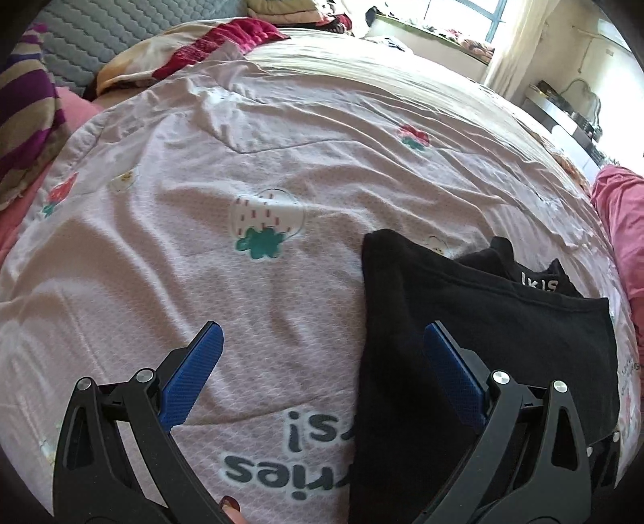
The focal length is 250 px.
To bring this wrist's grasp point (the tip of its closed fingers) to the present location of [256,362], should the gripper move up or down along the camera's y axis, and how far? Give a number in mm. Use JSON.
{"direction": "down", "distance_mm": 26}

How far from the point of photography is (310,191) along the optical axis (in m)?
0.206

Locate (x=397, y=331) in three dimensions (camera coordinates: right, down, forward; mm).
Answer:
(43, 43, 133)

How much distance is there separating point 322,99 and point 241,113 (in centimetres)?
12.8

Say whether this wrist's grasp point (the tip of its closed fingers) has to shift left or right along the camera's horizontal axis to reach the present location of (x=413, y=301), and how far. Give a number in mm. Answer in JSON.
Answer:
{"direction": "right", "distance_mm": 59}

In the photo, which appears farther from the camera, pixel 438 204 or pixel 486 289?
pixel 438 204

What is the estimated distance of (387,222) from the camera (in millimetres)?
203

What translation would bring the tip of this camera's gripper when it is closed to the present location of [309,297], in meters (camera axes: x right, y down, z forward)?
(-0.007, -0.009, 0.027)

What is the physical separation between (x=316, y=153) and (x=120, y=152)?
23.3cm

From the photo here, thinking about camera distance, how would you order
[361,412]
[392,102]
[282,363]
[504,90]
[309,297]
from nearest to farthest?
1. [361,412]
2. [282,363]
3. [309,297]
4. [392,102]
5. [504,90]

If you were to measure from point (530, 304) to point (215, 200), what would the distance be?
0.992 feet

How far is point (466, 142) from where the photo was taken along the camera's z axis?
346 mm

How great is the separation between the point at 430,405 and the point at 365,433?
39 millimetres

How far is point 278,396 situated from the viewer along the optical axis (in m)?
0.121

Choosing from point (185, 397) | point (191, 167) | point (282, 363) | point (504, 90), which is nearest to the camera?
point (185, 397)

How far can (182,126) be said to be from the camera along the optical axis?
234mm

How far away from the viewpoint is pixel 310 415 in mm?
117

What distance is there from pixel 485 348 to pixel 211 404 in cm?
17.7

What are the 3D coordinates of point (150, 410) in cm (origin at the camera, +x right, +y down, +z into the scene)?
(-4.9, 4.4, 4.8)

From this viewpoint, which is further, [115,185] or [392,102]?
[392,102]

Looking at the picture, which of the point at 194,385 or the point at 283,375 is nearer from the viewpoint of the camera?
the point at 194,385

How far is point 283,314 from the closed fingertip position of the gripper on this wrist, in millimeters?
30

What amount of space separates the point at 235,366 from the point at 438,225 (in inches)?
8.11

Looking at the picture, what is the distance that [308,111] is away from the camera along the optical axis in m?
0.287

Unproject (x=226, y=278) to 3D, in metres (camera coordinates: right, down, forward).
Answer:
(-0.064, 0.014, 0.158)

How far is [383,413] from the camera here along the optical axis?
11.2cm

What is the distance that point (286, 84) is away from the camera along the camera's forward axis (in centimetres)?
34.3
